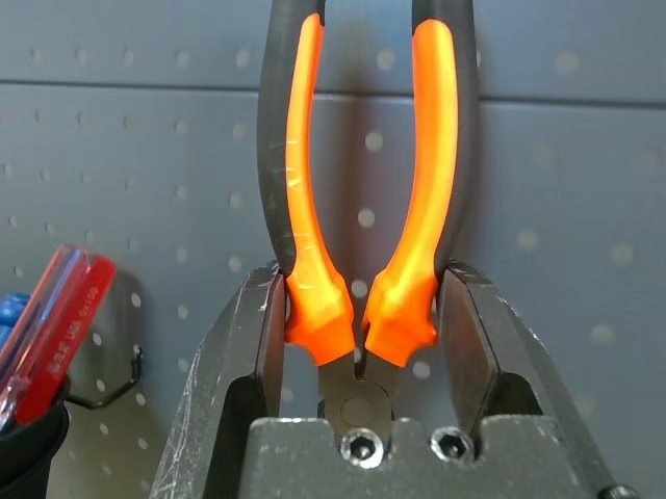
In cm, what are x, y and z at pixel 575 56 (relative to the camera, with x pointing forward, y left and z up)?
(11.0, -6.6, 5.1)

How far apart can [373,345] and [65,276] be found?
0.384 ft

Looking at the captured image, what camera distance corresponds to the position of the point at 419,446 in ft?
0.22

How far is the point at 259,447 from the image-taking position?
0.07m

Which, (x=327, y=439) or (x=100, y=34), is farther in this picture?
(x=100, y=34)

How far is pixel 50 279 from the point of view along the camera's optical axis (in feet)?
0.50

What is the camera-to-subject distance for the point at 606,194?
11.3cm

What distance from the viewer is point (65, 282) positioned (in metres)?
0.15

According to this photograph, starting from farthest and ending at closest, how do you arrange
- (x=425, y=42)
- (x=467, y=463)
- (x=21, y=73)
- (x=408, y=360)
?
1. (x=21, y=73)
2. (x=408, y=360)
3. (x=425, y=42)
4. (x=467, y=463)

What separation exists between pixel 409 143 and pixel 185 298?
0.355ft

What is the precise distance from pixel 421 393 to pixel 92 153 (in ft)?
0.54

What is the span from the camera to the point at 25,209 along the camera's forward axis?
0.19 m

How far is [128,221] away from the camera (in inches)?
6.83

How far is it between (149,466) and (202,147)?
0.15 metres

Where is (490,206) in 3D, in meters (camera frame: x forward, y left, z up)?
(0.124, -0.048, 0.012)

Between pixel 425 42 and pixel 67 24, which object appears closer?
pixel 425 42

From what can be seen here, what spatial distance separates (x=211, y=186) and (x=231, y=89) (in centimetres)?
3.6

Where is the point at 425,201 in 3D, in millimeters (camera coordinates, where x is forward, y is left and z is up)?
(119, -27, 13)

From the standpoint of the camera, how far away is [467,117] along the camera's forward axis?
11.4cm

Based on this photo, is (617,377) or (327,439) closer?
(327,439)

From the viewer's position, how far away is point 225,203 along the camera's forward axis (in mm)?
155

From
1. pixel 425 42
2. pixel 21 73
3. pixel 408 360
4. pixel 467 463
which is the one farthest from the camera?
pixel 21 73
